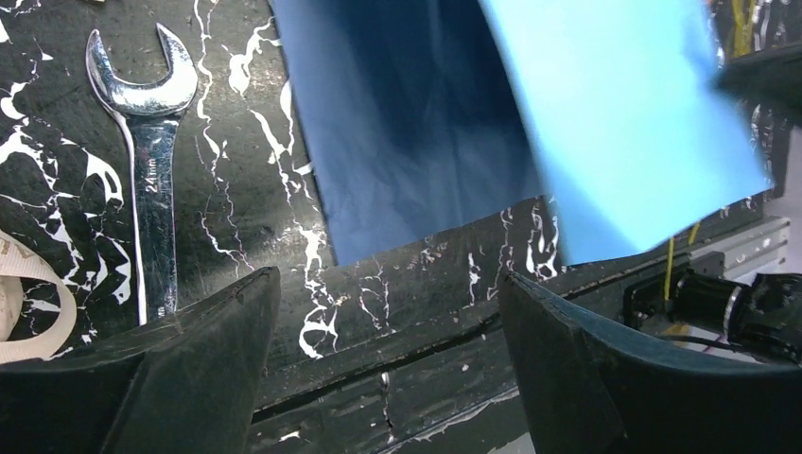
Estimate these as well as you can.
> Relative to my fingertips, how far to the side is the beige ribbon at 24,264, in centimetres? Roughly is fine.
left by 15
> Relative to my fingertips, how far to the side is the metal wrench at 146,106, in centimetres? Roughly is fine.
left by 12
> If we only count the gripper's forward direction, how far is the metal wrench at 146,106 from the fingertips, in centimetres? Roughly is fine. Leave out the unit.
9
> Please tell me the depth of the beige ribbon at 24,264 as seen from the camera. (Unit: centimetres) Roughly is fine. Leave out the unit.
17
